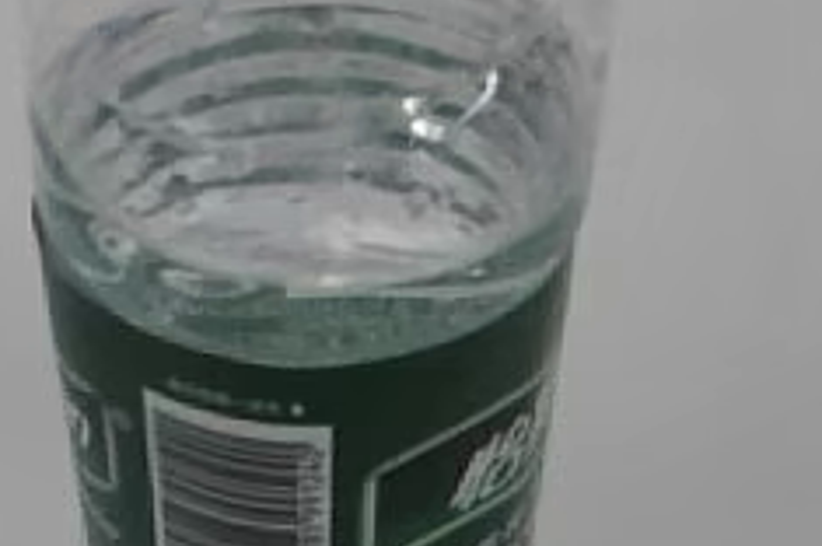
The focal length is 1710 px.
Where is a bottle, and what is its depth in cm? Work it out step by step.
Position in the image: (316, 274)
Edge pixels: (33, 210), (582, 210)
Apparent span = 582 - 33 = 549 px
Actual span ≈ 5.7 cm
Depth = focal length * actual span / apparent span = 1710 * 5.7 / 549 = 17.8 cm
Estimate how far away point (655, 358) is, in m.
0.284
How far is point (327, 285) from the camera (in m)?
0.167
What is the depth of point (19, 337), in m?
0.295
